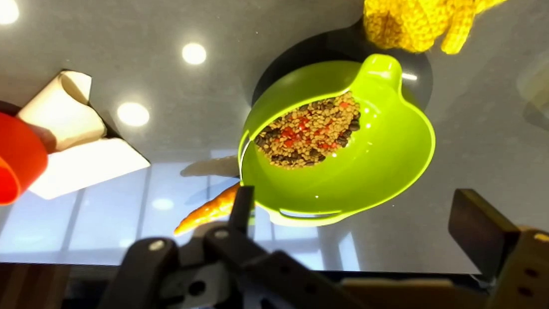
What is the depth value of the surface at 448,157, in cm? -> It's roughly 47.3 centimetres from the lens.
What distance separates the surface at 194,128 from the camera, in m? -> Roughly 0.408 metres.
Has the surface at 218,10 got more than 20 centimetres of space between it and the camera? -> Yes.
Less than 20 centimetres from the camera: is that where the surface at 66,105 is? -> No.
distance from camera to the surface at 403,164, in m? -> Around 0.351 metres.
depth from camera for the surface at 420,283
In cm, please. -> It's roughly 9.6 centimetres from the lens.
